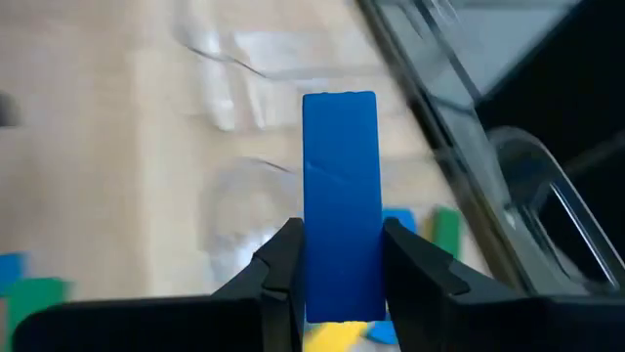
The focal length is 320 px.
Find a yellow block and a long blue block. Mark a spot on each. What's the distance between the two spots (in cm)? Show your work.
Yellow block: pixel (333, 337), depth: about 22.3 cm
Long blue block: pixel (342, 154), depth: about 10.3 cm
Offset in the image plane: about 12.0 cm
Depth offset = 22.3 - 10.3 = 12.0 cm
Total distance = sqrt(offset in the image plane^2 + depth offset^2) = sqrt(12.0^2 + 12.0^2) = 17.0 cm
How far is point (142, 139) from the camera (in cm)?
29.8
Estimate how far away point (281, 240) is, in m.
0.086
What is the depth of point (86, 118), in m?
0.295
